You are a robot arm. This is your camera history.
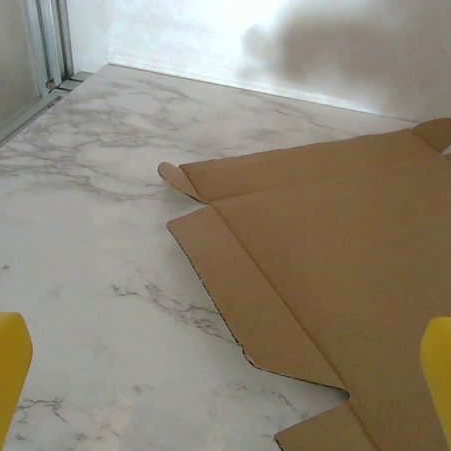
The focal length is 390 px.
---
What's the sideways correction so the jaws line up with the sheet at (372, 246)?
Right 10.5 centimetres
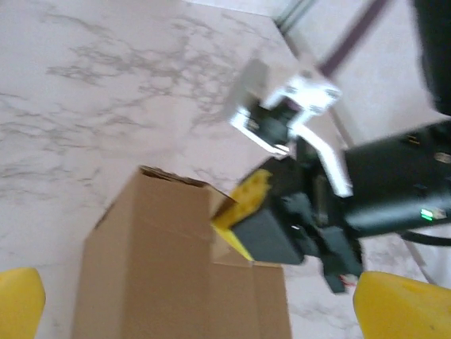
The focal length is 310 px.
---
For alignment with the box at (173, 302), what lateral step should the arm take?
Left 1.4 centimetres
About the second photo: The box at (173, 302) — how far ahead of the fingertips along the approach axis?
About 4.9 centimetres
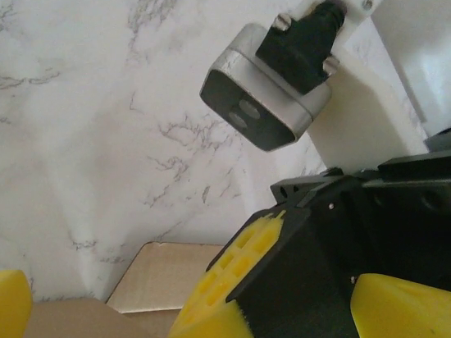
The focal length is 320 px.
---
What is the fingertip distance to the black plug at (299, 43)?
About 8.3 centimetres
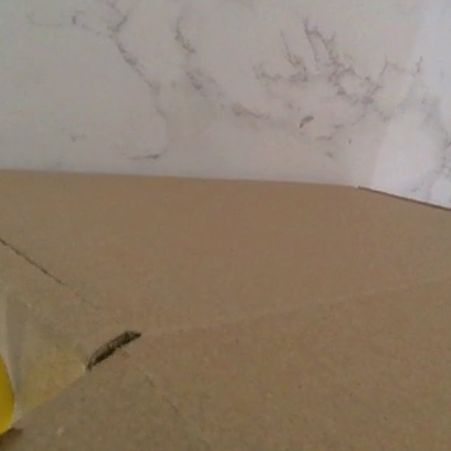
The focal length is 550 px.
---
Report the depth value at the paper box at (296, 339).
About 11.1 centimetres
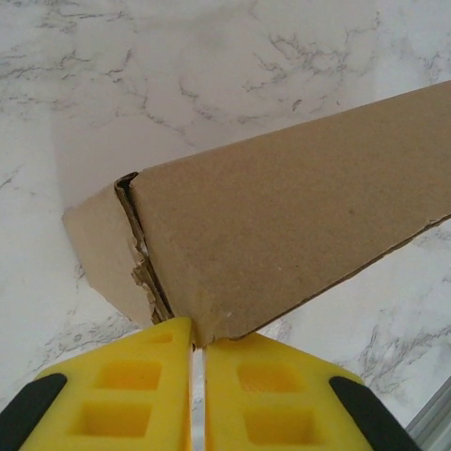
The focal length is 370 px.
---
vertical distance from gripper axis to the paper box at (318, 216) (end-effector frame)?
Up 2.6 centimetres
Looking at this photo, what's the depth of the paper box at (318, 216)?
About 9.9 centimetres
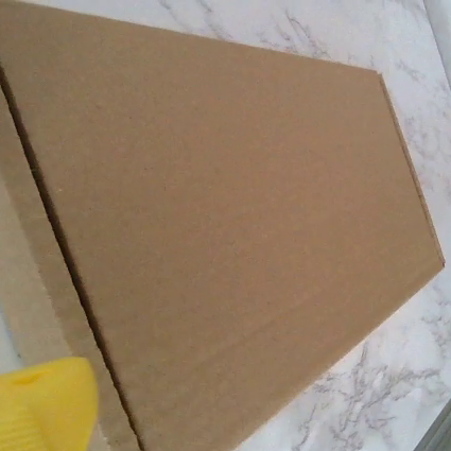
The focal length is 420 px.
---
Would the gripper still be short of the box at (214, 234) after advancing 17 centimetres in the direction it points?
No
